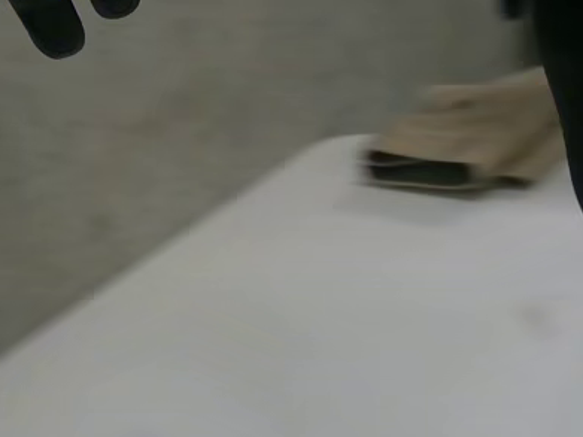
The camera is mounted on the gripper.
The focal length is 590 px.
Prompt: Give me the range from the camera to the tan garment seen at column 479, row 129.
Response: 61.8 cm

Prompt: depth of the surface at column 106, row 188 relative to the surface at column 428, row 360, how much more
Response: 31.5 cm

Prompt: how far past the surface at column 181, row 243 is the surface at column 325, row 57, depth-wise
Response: 24.1 cm

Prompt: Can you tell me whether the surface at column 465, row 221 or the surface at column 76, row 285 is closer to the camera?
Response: The surface at column 465, row 221

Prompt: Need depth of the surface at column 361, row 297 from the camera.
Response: 50.8 cm

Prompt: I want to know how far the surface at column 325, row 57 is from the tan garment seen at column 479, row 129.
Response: 46.5 cm

